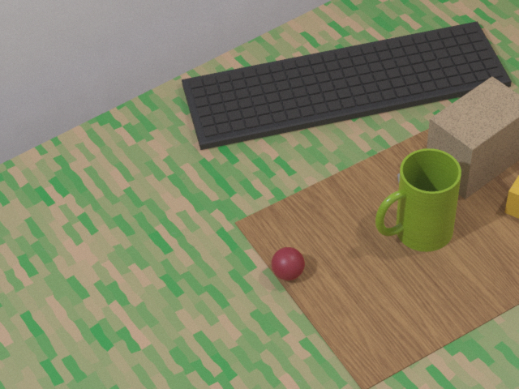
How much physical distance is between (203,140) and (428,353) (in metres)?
0.422

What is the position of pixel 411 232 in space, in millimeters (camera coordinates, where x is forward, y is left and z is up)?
(1318, -181, -45)

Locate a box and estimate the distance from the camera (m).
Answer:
(479,133), 1.335 m

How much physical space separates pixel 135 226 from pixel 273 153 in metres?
0.210

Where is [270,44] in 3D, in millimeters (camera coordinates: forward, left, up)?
(1598, -16, 217)

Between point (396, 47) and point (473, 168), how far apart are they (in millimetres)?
279

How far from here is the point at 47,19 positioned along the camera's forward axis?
1.497m

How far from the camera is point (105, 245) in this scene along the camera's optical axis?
136.9 centimetres

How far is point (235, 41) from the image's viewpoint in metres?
1.745

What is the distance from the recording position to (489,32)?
1.592 meters

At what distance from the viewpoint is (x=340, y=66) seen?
154.0 cm

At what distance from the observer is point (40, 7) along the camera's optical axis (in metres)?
1.477

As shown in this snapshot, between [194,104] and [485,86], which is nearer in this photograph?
[485,86]

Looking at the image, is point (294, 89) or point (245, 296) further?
point (294, 89)

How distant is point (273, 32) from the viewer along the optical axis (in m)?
1.615

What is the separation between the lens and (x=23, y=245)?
137.5 cm

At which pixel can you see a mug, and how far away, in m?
(422, 208), 1.278 m

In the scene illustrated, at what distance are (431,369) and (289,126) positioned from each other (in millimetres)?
401

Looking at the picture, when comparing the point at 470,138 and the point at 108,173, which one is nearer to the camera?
the point at 470,138
